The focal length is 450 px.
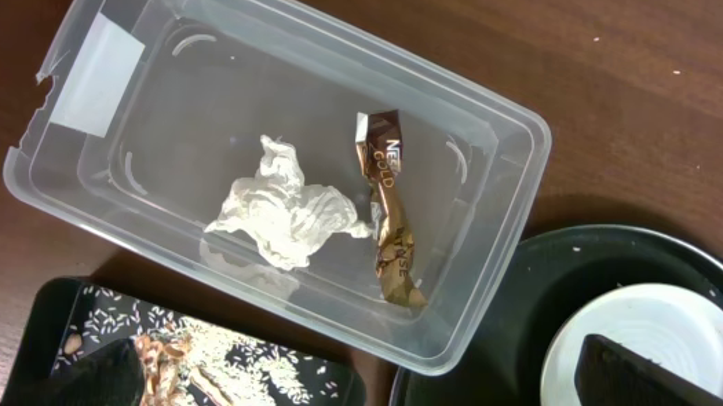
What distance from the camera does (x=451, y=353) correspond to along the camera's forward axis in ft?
0.948

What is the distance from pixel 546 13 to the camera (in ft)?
1.298

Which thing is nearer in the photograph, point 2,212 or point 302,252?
point 302,252

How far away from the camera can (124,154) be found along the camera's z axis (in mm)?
381

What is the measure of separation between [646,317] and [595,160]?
0.480 feet

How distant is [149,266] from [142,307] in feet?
0.115

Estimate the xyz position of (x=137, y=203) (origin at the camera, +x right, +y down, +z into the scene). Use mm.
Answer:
(-191, 0, 379)

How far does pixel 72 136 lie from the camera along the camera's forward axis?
13.01 inches

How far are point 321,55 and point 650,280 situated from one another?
1.149 ft

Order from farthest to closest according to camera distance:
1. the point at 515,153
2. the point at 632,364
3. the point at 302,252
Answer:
1. the point at 302,252
2. the point at 515,153
3. the point at 632,364

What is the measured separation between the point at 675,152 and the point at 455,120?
207 millimetres

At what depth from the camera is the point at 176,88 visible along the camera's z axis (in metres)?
0.382

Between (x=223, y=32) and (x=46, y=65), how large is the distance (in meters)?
0.142

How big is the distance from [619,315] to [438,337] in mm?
191

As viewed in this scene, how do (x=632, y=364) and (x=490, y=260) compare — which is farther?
(x=490, y=260)

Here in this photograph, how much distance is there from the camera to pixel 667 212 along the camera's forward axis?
39.9 cm

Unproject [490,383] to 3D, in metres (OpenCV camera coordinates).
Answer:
(0.114, 0.160, 0.393)

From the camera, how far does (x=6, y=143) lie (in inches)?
15.07

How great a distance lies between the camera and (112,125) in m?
0.369

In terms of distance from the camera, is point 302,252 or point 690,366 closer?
point 302,252

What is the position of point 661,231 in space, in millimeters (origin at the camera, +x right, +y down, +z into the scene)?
(257, 25, 379)

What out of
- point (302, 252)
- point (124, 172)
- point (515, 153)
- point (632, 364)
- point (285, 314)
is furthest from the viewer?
point (124, 172)

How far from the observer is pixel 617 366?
8.1 cm
